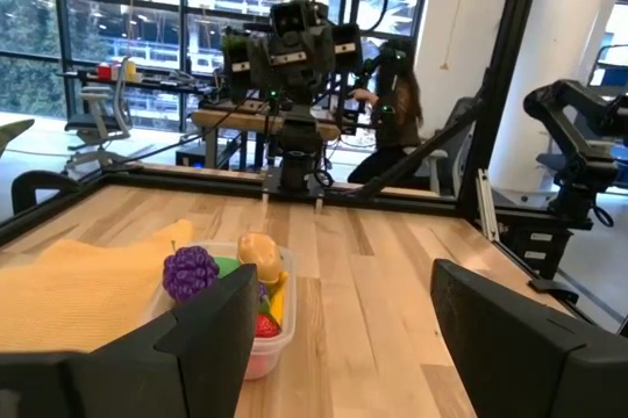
Input: Determine the lateral and vertical displacement of the end effector required to align it with the orange cloth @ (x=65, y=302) in the tool frame.
Output: left 23.1 centimeters and down 13.7 centimeters
Input: Which one's closer to the fingers, the strawberry @ (x=266, y=326) or the tan toy?
Output: the strawberry
Input: how far do I still have to push forward to be even with the orange cloth
Output: roughly 19.4 centimeters
